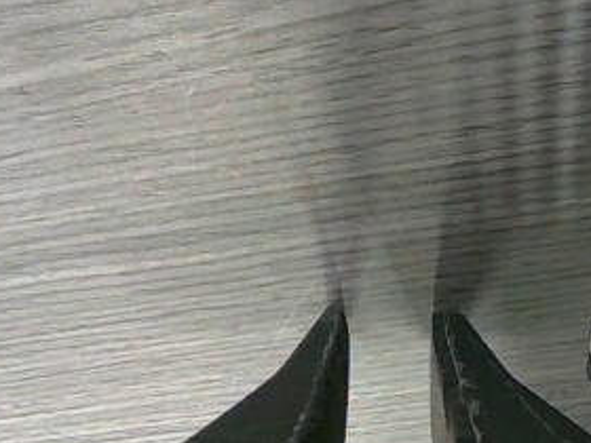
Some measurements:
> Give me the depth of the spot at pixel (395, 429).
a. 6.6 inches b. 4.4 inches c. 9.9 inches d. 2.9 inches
a
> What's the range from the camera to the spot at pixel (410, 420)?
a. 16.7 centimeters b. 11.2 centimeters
a
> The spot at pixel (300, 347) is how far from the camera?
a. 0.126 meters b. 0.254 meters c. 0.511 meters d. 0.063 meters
a
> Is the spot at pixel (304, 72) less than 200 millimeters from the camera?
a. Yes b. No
a
